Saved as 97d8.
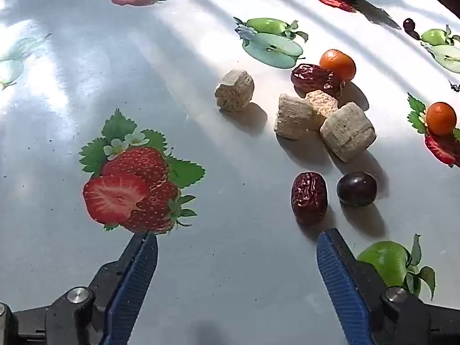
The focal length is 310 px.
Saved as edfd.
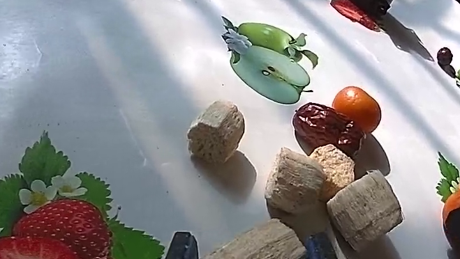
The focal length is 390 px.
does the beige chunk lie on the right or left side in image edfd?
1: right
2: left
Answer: 1
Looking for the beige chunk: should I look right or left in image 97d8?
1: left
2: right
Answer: 2
